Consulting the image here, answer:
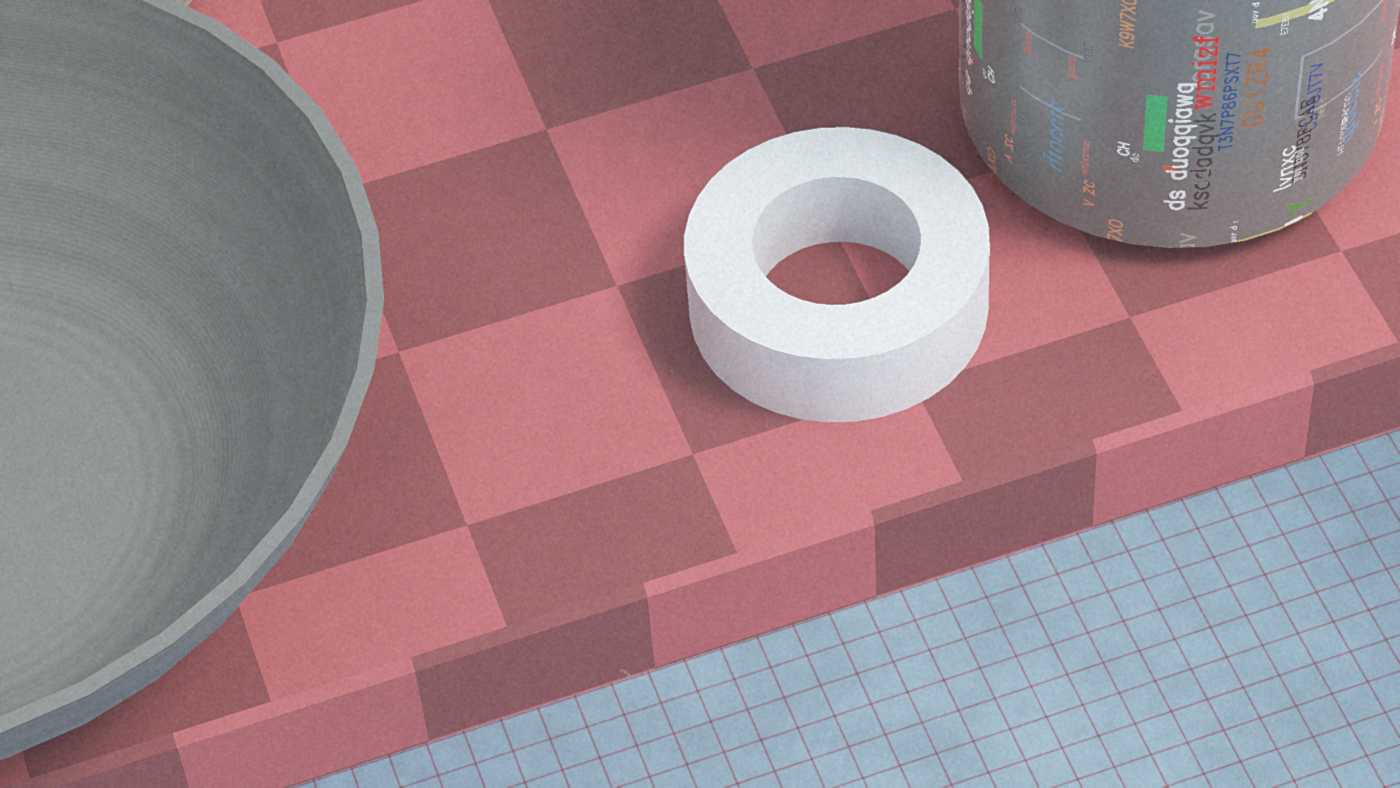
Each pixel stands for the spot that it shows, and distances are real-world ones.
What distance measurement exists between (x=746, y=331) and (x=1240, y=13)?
107mm

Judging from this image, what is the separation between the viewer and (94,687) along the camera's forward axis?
58.7 centimetres

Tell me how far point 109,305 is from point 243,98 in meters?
0.052

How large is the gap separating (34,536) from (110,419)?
2.9 cm

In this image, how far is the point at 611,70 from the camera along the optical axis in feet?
2.436

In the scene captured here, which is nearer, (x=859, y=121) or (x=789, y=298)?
(x=789, y=298)

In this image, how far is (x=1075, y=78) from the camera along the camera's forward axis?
670mm

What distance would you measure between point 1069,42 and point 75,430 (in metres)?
0.200

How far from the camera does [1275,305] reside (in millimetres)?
695

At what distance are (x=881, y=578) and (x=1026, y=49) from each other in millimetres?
103

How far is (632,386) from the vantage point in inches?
27.20

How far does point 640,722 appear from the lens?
1.772 meters

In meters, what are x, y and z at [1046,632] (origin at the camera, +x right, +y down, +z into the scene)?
(0.171, 0.118, 1.793)

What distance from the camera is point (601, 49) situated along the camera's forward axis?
0.746 meters

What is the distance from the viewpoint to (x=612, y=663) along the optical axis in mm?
675

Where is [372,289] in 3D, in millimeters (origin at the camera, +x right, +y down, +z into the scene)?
(-57, -18, 636)

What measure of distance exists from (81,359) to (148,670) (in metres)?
0.115

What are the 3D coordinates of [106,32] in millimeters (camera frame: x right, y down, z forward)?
(-113, -69, 691)

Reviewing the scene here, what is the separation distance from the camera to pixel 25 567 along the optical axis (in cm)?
66.7
